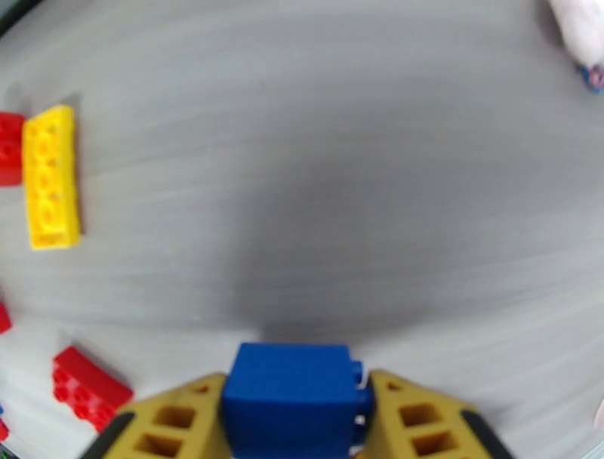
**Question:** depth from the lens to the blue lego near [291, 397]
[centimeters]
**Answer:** 7.5 centimeters

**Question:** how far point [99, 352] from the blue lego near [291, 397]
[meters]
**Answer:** 0.117 meters

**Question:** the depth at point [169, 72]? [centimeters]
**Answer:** 10.7 centimeters

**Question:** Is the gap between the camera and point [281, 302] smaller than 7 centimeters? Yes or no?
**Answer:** no

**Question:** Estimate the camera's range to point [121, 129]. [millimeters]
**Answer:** 112 millimeters

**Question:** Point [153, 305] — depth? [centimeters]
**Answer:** 12.2 centimeters

